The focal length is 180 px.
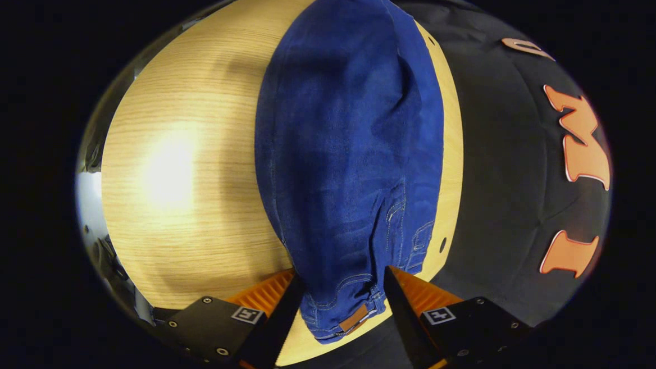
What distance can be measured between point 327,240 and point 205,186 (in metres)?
0.095

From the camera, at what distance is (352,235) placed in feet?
0.484

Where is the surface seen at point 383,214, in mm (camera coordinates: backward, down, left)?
(-169, 34, -54)

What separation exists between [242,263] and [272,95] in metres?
0.126

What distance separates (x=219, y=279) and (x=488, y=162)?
733mm

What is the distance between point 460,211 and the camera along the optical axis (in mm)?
521

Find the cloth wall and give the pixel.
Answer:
[514, 183]

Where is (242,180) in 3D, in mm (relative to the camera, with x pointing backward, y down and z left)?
(-101, -4, 52)

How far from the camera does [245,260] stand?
0.337 ft

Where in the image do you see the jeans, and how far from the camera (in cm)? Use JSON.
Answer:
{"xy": [346, 155], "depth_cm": 13.6}

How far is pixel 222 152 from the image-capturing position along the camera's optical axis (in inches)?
3.61

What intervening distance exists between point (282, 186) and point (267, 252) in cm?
5.6

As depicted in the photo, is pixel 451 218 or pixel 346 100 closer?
pixel 346 100

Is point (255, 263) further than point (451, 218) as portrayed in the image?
No

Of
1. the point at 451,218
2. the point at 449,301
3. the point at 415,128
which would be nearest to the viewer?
the point at 449,301

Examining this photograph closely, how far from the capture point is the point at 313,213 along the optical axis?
121mm

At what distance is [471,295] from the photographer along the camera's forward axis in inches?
15.20

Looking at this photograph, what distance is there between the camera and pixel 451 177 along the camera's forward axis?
1.236ft

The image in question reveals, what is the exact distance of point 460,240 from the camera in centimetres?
51.2
